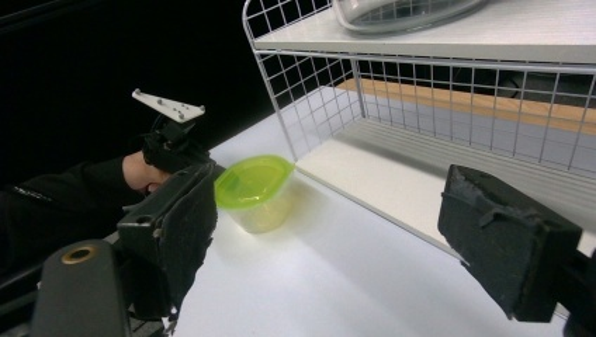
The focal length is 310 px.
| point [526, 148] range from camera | 36.6 centimetres |
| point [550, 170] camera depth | 31.6 centimetres |
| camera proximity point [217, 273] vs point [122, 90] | Point [217, 273] |
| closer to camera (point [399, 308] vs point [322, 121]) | Point [399, 308] |
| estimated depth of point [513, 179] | 32.2 centimetres |
